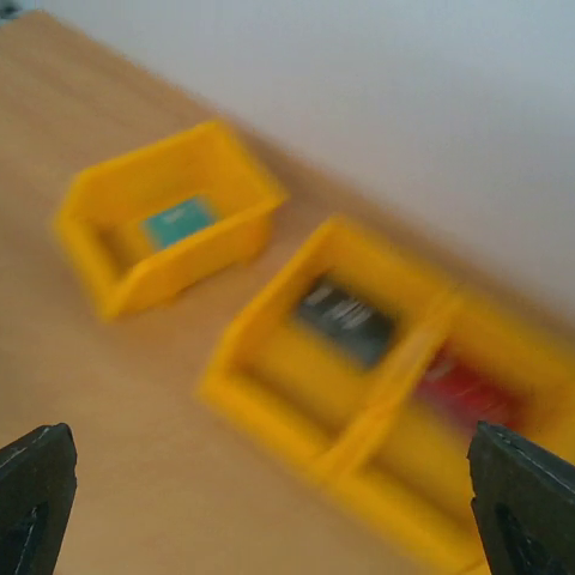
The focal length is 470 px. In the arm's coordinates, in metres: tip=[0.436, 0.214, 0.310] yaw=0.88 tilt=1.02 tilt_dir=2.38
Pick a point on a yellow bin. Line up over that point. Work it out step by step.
Yellow bin: at (201, 167)
Going straight down, the gripper lands at: (229, 544)
Gap right in the image: about -0.046 m
Gap up in the image: about 0.335 m
Image right, in the arm's axes = (cos(yaw), sin(yaw)) = (cos(0.88), sin(0.88)) = (0.637, 0.771)
Image up, in the arm's axes = (-sin(yaw), cos(yaw)) = (-0.771, 0.637)
Move = gap right * image right + gap up * image up = -0.046 * (0.637, 0.771) + 0.335 * (-0.771, 0.637) = (-0.288, 0.178) m
Goal = tip + move = (0.436, 0.214) + (-0.288, 0.178) = (0.148, 0.392) m
Length of the move = sqrt((-0.288)^2 + 0.178^2) = 0.339 m
Lined up already (within 0.02 m)? 0.339 >= 0.02, so no
